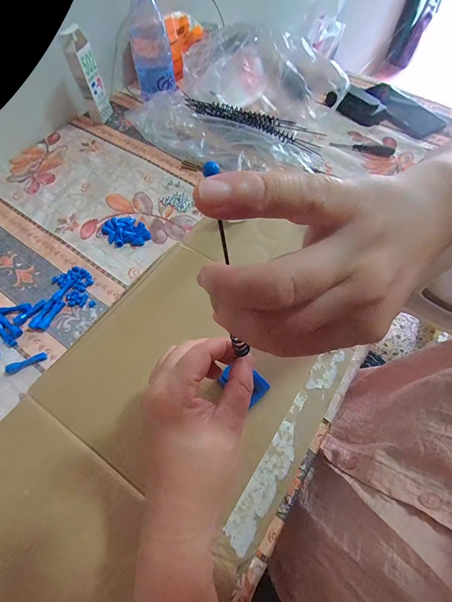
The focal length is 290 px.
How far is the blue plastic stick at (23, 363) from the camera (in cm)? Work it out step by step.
Endpoints: (4, 372), (47, 354)
Real size ~ 4.7 cm
Apparent size = sqrt((47 - 4)**2 + (372 - 354)**2) = 47 px
Distance = focal length * real size / apparent size = 290 * 4.7 / 47 = 29.0 cm
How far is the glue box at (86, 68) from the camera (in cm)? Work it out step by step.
Endpoints: (68, 26), (104, 123)
Real size ~ 16.8 cm
Apparent size = sqrt((104 - 68)**2 + (123 - 26)**2) = 103 px
Distance = focal length * real size / apparent size = 290 * 16.8 / 103 = 47.3 cm
